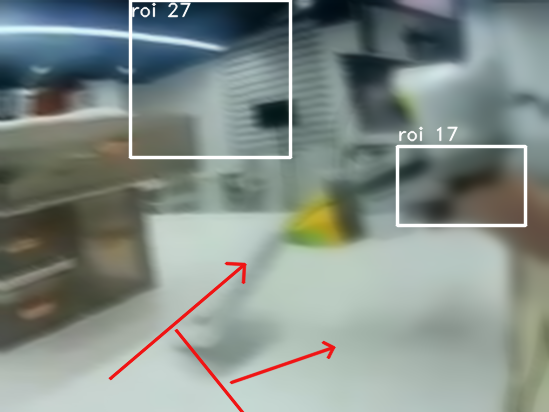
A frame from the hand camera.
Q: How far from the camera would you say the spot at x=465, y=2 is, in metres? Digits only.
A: 3.953
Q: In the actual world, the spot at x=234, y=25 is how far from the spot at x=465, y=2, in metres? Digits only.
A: 2.927
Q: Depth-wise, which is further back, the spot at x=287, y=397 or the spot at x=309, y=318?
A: spot at x=309, y=318
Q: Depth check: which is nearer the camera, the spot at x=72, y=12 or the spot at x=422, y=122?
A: spot at x=422, y=122
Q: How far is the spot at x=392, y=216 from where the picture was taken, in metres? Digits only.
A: 0.275
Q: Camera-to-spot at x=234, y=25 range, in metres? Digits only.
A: 4.976
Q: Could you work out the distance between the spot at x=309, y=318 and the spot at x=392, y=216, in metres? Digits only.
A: 0.144
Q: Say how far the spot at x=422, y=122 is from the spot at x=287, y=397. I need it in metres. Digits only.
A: 0.200
